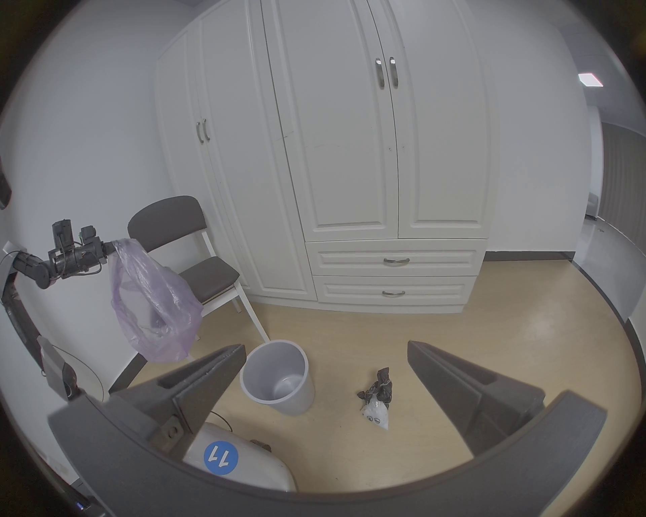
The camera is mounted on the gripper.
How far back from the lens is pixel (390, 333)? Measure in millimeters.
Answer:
788
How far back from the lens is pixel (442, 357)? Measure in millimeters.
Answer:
64
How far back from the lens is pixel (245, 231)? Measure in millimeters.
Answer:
838
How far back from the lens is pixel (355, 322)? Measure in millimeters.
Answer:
893
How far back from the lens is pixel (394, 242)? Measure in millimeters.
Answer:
676
